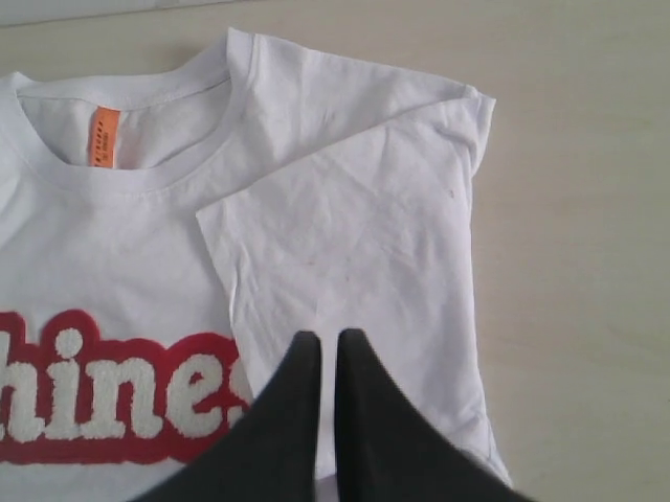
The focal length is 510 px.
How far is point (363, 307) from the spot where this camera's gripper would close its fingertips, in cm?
16.7

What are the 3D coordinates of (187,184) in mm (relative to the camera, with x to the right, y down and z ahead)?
(-92, -28, 329)

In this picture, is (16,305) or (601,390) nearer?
(601,390)

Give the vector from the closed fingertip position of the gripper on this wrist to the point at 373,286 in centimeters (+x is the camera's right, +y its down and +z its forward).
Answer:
(2.3, 0.0, 16.8)

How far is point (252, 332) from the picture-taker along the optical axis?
0.956ft

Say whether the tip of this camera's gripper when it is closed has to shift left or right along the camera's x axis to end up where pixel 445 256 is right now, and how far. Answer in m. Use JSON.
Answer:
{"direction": "right", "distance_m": 0.062}

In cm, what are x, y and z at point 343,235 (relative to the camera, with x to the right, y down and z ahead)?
(0.7, 0.4, 29.8)

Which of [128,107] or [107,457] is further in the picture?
[128,107]

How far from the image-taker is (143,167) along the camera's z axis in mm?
339

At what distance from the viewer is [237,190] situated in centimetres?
32.2

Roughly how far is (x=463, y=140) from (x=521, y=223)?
59 millimetres

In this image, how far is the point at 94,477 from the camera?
0.291 meters

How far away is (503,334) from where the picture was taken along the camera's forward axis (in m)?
0.277

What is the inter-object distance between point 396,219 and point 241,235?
0.093m

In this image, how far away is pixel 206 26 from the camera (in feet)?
1.202

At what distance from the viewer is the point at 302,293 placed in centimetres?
29.4

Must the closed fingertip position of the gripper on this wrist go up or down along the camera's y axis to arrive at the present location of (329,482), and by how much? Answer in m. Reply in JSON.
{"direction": "down", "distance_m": 0.098}

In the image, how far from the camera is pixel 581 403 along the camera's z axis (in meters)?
0.261

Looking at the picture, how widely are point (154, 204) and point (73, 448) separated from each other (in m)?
0.148

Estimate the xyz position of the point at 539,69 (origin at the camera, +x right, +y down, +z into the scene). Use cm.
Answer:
(12.5, -9.6, 31.3)

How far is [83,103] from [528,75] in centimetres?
28.8

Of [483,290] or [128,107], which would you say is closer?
[483,290]

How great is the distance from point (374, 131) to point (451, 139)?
4.6cm

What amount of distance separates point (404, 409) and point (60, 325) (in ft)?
0.970

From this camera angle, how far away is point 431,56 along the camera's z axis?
328 millimetres
